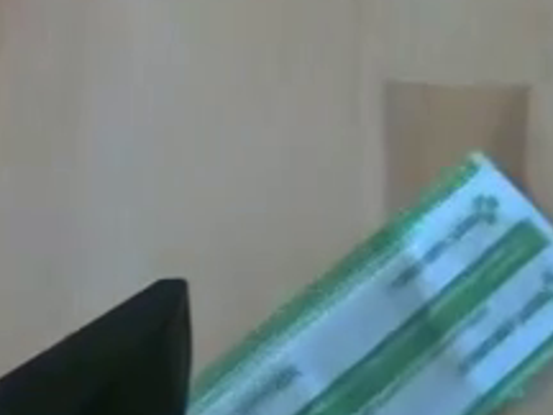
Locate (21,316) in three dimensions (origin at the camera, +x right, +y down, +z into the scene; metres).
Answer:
(-0.047, 0.020, 0.159)

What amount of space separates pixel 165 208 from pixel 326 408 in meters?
0.049

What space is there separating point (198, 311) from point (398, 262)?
0.130 ft

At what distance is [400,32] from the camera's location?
176 mm

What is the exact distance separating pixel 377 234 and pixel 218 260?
3.1cm

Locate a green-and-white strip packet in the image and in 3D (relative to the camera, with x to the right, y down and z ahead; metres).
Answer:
(382, 388), at (0.020, 0.034, 0.155)

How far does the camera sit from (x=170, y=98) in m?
0.171

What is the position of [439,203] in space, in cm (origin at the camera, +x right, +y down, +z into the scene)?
(3.3, -0.1, 16.5)

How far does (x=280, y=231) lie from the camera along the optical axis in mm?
164

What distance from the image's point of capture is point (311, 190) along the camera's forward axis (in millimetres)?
166

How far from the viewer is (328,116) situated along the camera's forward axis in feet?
0.558

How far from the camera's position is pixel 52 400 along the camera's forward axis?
0.072m

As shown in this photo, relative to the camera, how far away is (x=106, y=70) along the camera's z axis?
0.173 m

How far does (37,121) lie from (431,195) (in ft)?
0.265

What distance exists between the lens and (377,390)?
155 mm
